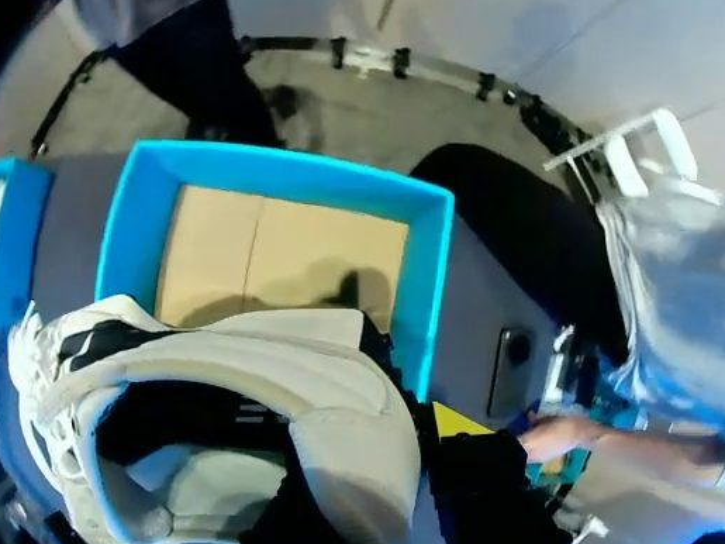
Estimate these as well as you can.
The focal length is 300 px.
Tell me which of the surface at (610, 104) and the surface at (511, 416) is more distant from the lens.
The surface at (610, 104).
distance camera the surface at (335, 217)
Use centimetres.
40.9 cm.
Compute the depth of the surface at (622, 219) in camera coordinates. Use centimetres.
34.5 cm.
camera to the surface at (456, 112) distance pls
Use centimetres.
135.5 cm.
